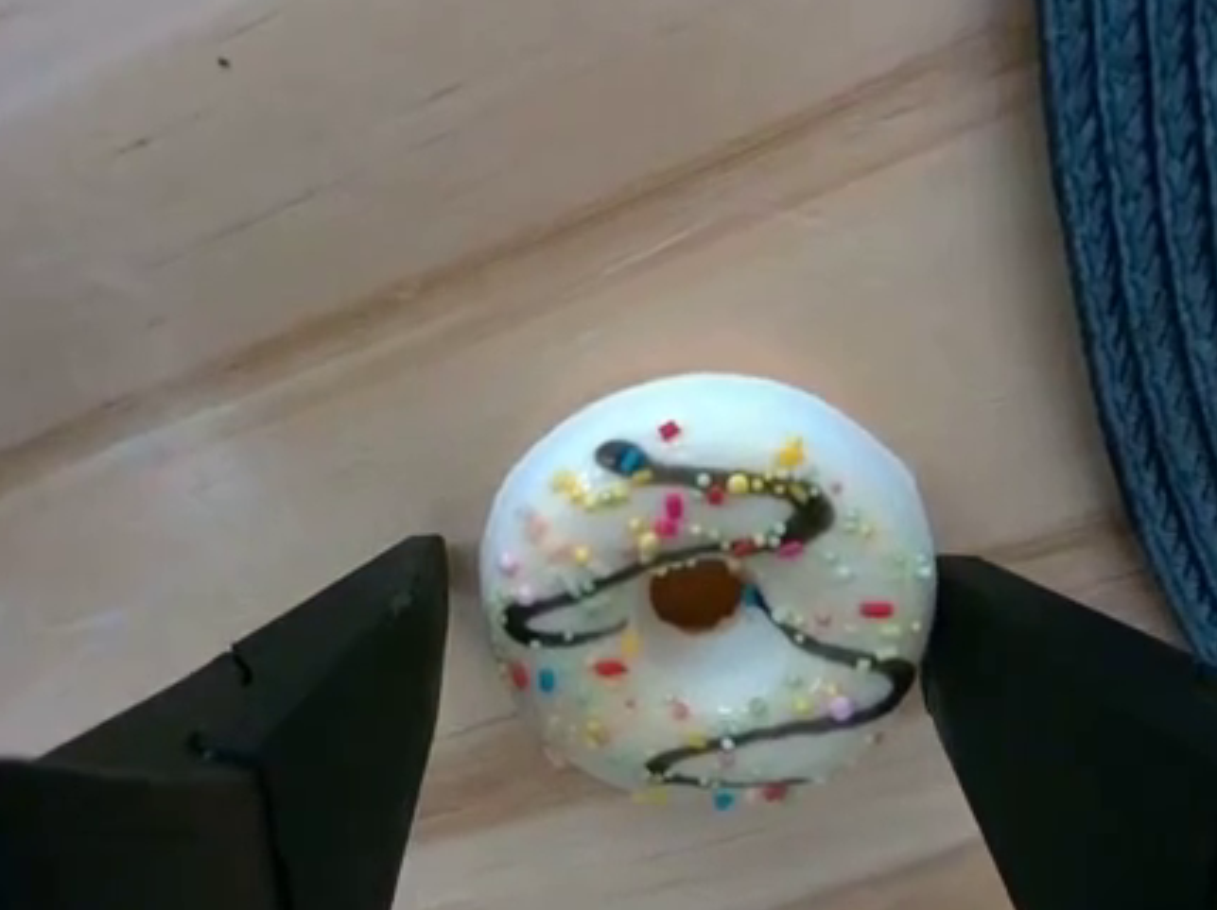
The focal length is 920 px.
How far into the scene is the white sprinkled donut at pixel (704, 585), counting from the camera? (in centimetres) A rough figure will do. 10cm
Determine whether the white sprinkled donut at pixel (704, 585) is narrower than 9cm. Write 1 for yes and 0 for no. 1
